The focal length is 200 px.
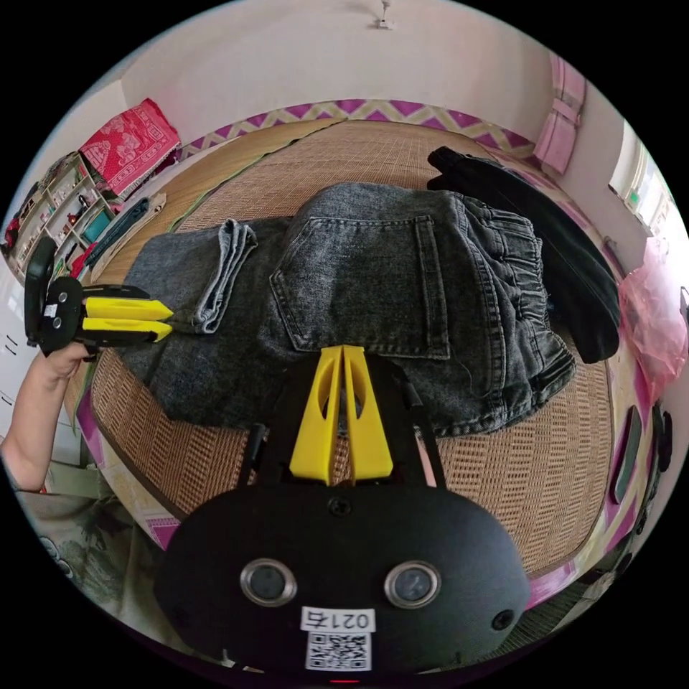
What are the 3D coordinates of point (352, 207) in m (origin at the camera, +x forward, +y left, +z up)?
(0.250, -0.006, 0.204)

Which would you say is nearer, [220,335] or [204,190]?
[220,335]

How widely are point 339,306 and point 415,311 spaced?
87mm

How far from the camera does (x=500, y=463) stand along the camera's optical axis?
191 mm

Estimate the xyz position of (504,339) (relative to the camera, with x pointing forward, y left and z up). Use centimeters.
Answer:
(18.3, -16.9, 1.3)

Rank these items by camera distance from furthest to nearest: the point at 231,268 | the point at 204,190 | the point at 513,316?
the point at 204,190, the point at 231,268, the point at 513,316

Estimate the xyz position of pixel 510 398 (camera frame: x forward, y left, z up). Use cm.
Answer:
(18.6, -18.4, -5.3)

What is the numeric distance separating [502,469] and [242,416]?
0.328 metres

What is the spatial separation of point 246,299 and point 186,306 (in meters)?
0.117

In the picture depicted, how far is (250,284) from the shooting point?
269 mm

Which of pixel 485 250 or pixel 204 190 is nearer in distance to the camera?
pixel 485 250

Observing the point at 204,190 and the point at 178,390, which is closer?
the point at 178,390

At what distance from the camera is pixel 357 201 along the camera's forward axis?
0.824ft

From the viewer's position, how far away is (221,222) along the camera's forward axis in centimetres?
38.2

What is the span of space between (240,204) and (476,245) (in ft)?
1.787

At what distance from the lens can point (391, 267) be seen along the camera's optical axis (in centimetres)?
23.7

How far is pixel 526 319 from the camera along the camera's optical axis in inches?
7.84

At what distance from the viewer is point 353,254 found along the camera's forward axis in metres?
0.245

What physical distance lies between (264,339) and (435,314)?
197mm

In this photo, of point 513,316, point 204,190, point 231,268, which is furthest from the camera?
point 204,190

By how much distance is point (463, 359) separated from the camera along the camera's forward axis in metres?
0.202

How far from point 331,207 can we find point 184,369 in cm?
30.3

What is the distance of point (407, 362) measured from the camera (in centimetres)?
21.6
